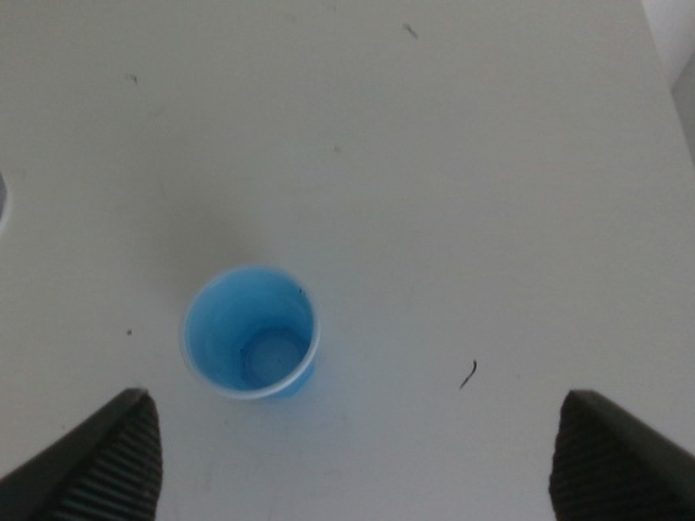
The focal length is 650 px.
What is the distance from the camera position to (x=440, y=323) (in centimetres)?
40.6

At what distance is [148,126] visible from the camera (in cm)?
47.6

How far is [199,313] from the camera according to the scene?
1.143 feet

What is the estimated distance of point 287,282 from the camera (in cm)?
35.5

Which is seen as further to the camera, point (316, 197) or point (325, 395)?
point (316, 197)

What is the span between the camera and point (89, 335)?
42.2 cm

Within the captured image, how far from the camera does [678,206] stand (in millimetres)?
421

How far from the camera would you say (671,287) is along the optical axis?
1.320ft

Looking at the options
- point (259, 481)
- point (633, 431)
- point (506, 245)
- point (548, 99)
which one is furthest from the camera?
point (548, 99)

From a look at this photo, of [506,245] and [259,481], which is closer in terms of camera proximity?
[259,481]

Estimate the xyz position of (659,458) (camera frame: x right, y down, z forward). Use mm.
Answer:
(42, 27, 91)

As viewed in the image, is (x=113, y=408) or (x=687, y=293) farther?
(x=687, y=293)

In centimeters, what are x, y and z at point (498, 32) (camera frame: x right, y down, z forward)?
(10.9, -16.5, 47.9)

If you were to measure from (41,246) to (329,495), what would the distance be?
0.257 m

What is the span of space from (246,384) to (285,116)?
0.632ft

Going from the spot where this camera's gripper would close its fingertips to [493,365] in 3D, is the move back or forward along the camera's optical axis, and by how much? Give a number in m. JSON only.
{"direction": "forward", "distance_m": 0.275}

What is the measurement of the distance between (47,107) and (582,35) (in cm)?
39.5

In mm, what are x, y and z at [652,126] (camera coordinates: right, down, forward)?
(200, -88, 442)

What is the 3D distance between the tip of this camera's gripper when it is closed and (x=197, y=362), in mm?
242

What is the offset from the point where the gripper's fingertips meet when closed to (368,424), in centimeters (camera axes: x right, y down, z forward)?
(1.0, 6.6, 26.9)

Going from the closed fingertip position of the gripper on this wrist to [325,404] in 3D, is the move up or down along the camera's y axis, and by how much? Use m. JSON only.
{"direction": "down", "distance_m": 0.055}

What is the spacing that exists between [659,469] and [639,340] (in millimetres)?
332

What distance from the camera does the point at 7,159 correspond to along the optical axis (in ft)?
1.553

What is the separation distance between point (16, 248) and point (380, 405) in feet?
0.891

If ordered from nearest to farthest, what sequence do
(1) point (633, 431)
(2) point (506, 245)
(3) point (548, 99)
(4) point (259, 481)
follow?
(1) point (633, 431)
(4) point (259, 481)
(2) point (506, 245)
(3) point (548, 99)

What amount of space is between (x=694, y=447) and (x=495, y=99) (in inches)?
9.79

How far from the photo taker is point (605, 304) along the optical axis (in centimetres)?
40.2
